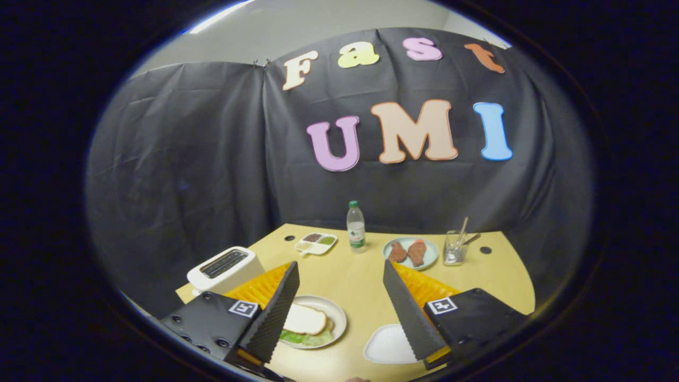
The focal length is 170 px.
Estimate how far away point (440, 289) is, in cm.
8.4
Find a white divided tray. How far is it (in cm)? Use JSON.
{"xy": [310, 245], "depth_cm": 69.5}
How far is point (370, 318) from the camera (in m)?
0.329
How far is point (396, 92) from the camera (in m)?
0.623
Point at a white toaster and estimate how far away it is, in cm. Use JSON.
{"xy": [223, 272], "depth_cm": 30.9}
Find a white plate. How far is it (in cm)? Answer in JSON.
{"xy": [321, 304], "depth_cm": 37.1}
